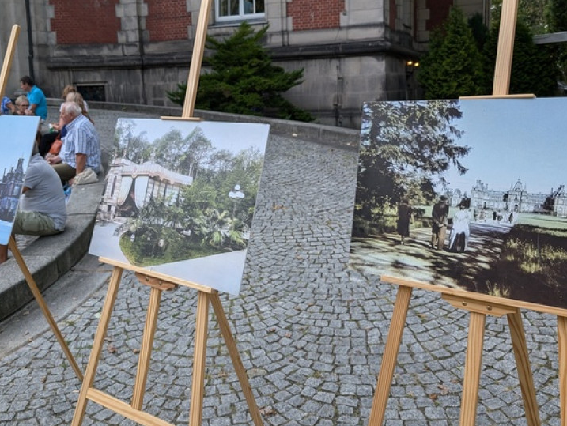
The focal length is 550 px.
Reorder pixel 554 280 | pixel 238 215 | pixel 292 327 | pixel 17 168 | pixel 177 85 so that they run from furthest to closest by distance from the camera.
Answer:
pixel 177 85 → pixel 292 327 → pixel 17 168 → pixel 238 215 → pixel 554 280

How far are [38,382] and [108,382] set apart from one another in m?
0.42

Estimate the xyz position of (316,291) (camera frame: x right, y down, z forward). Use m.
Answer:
(0.26, 0.61, 4.45)

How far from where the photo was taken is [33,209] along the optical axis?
15.9ft

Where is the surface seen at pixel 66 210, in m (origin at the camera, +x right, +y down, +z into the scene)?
(-2.13, -0.02, 5.29)

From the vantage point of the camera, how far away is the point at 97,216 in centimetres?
270

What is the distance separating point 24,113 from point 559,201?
7952mm

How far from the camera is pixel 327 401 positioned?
10.0 feet

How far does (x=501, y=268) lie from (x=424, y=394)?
1.40 meters

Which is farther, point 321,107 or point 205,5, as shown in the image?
point 321,107

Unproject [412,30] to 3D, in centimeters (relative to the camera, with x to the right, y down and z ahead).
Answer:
(372, -530, 1605)

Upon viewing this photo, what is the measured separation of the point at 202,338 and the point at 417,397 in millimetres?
1442

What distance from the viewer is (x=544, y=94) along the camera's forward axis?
16.2 m

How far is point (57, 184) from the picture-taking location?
4995mm

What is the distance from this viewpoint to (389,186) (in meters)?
2.23

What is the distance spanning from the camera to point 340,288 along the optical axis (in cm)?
449

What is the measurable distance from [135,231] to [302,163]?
21.6ft

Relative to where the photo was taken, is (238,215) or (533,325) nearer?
(238,215)

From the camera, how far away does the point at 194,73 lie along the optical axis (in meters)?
2.48

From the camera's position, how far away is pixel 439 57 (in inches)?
529

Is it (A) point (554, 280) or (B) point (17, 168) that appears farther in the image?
(B) point (17, 168)

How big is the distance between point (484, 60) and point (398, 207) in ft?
49.1

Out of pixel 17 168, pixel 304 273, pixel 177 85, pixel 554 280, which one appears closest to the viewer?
pixel 554 280
